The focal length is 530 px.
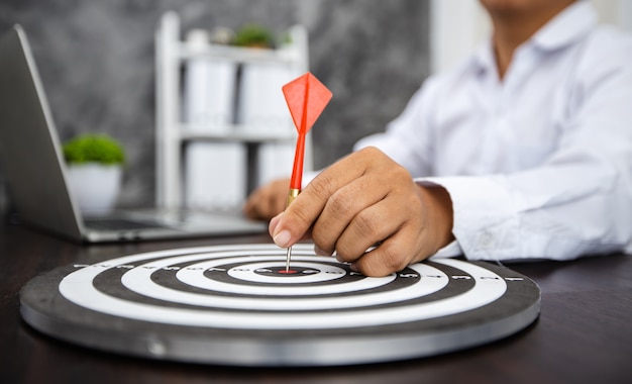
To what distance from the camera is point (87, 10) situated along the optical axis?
2.40 metres

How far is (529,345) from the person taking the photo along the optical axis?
1.08 ft

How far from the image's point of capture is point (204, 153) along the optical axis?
240 cm

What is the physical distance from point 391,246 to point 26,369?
307 mm

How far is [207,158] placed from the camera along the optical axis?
241 centimetres

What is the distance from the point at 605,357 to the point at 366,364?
145 mm

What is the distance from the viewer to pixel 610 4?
221 centimetres

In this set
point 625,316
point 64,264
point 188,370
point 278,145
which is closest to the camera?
point 188,370

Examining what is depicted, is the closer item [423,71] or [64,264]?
[64,264]

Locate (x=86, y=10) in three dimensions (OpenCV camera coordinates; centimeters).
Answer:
(-105, -83, 240)

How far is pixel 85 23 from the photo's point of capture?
2398mm

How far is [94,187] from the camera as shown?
1367mm

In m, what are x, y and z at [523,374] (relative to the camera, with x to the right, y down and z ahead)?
(0.11, 0.10, 0.28)

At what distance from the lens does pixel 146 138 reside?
2.54m

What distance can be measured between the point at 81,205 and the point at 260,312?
1211 mm

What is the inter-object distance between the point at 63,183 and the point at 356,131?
2.31 metres

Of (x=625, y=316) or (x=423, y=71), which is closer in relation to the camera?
(x=625, y=316)

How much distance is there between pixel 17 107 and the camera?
34.2 inches

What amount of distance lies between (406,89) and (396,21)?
388 mm

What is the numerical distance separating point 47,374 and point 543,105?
1.21 meters

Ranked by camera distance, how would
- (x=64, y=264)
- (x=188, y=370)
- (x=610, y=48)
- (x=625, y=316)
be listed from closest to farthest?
(x=188, y=370)
(x=625, y=316)
(x=64, y=264)
(x=610, y=48)

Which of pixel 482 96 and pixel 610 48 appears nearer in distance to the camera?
pixel 610 48

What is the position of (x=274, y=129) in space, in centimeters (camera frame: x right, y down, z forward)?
(-20, -29, 250)
